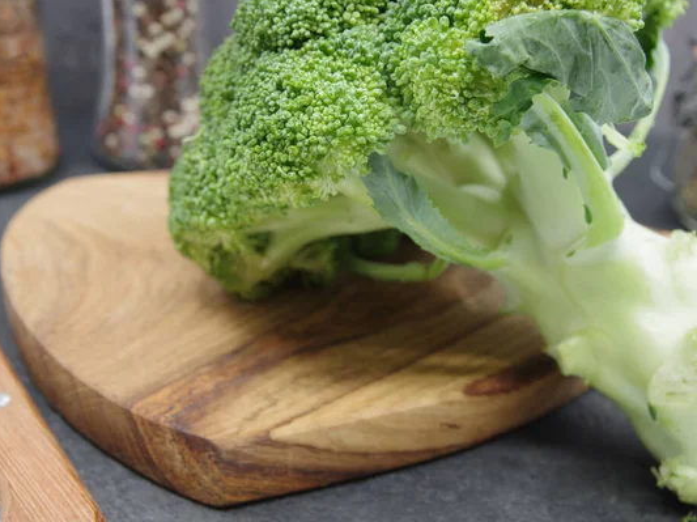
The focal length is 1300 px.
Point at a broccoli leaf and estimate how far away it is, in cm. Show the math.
Position in the image: (574, 59)
Endpoints: (487, 29), (651, 88)
Span in pixels = sqrt((651 - 487)^2 + (88 - 29)^2) = 174 px
Real span: about 5.0 cm
Depth = focal length * real span / span in pixels = 1300 * 5.0 / 174 = 37.4 cm
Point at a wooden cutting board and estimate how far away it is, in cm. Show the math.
Position in the image: (255, 357)
Endpoints: (8, 302), (573, 397)
Span in pixels = sqrt((573 - 8)^2 + (397 - 302)^2) = 573 px
Real span: about 20.0 cm
Depth = focal length * real span / span in pixels = 1300 * 20.0 / 573 = 45.4 cm
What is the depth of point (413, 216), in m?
0.42
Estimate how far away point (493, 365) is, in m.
0.46
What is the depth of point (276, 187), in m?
0.42
